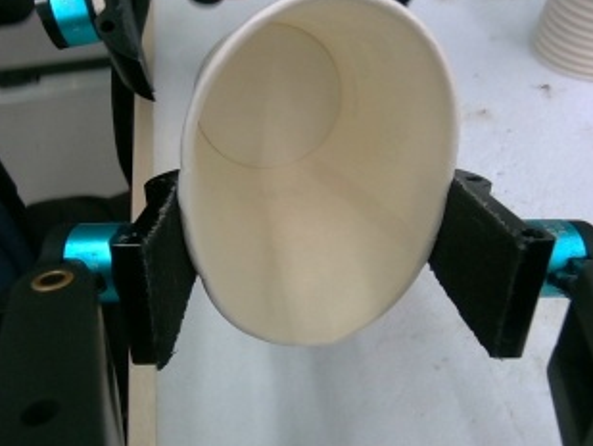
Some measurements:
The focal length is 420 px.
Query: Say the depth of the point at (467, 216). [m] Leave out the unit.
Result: 0.092
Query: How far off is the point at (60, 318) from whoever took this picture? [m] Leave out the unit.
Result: 0.061
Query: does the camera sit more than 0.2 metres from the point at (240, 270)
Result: No
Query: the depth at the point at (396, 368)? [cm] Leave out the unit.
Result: 18.0
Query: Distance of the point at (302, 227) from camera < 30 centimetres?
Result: Yes
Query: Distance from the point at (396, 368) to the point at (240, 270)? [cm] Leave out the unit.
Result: 10.9
